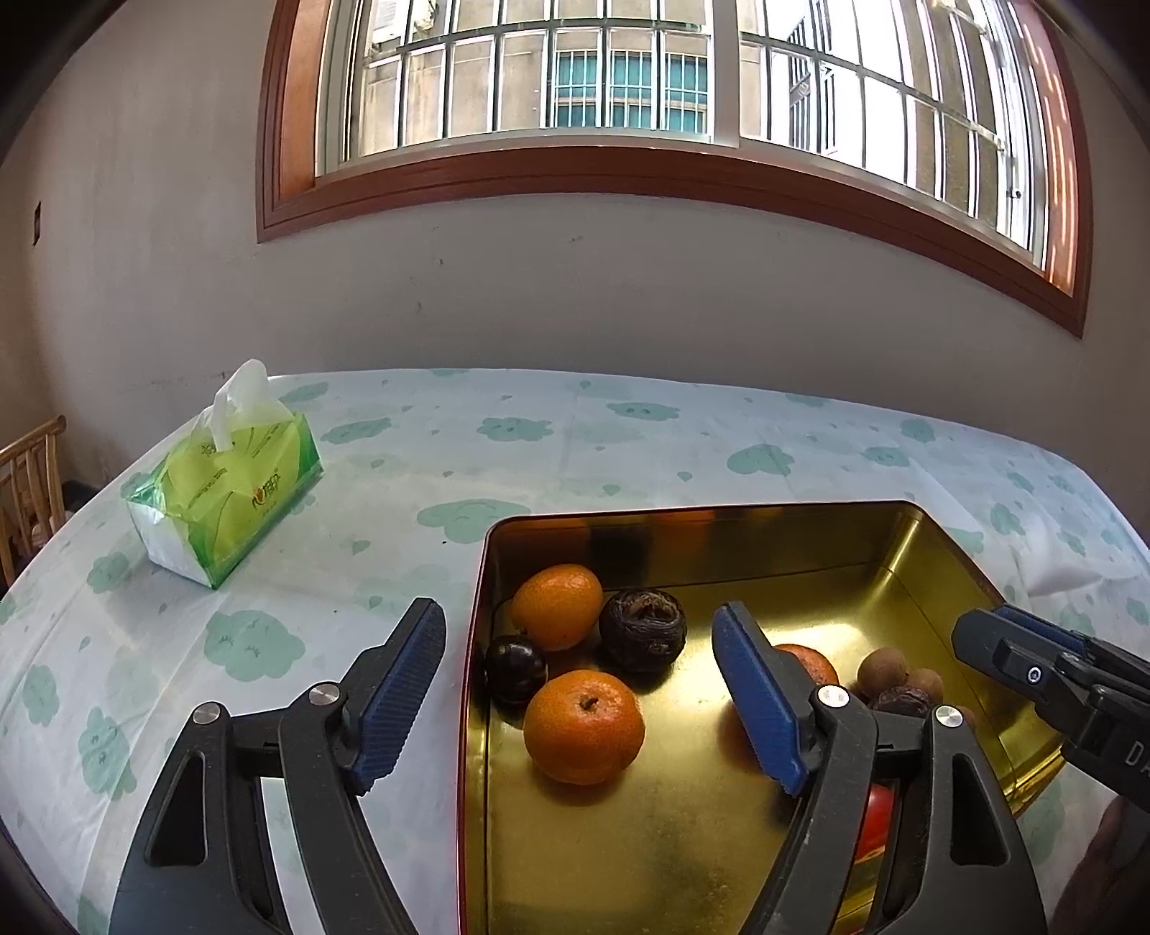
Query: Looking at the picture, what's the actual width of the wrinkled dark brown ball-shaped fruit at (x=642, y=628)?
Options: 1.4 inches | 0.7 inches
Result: 1.4 inches
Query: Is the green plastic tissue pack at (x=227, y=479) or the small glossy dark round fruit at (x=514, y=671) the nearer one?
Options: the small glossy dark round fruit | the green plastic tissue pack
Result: the small glossy dark round fruit
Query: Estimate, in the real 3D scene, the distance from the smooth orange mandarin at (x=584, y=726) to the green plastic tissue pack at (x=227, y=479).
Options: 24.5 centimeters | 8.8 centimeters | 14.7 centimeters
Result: 24.5 centimeters
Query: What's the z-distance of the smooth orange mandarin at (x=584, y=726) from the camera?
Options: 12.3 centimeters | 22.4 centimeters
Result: 12.3 centimeters
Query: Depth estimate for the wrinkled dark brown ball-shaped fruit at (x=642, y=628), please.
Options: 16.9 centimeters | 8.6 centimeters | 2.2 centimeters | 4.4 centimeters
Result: 16.9 centimeters
